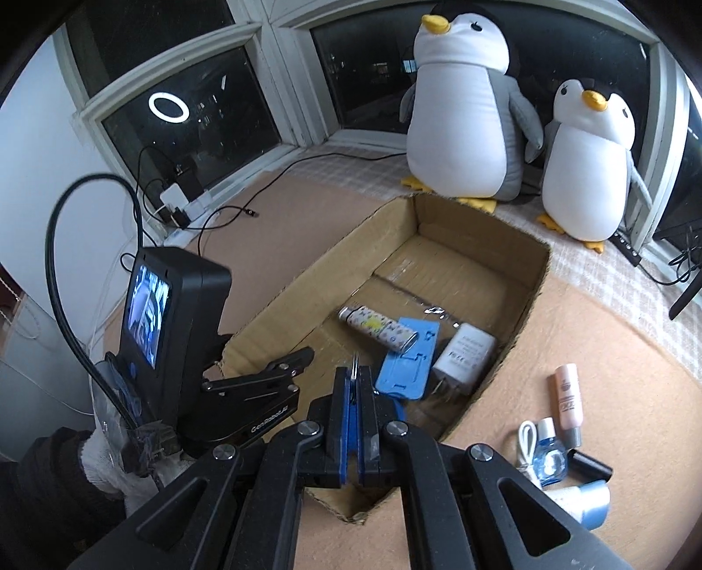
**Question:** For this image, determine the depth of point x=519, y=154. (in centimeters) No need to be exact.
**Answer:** 26

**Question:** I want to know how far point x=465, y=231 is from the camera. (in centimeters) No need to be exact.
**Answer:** 26

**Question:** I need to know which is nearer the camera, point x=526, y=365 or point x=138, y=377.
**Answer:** point x=138, y=377

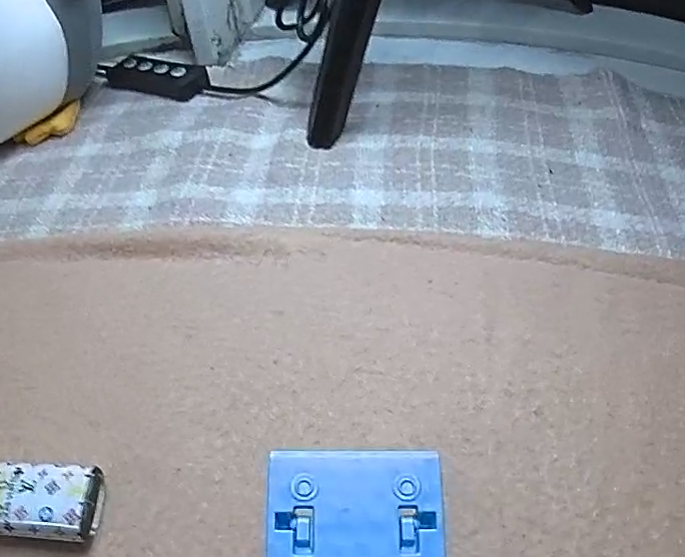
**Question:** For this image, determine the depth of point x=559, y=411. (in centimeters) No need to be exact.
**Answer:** 17

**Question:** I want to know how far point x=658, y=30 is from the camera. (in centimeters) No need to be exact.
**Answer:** 33

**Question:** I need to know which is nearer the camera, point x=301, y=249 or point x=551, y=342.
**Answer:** point x=551, y=342

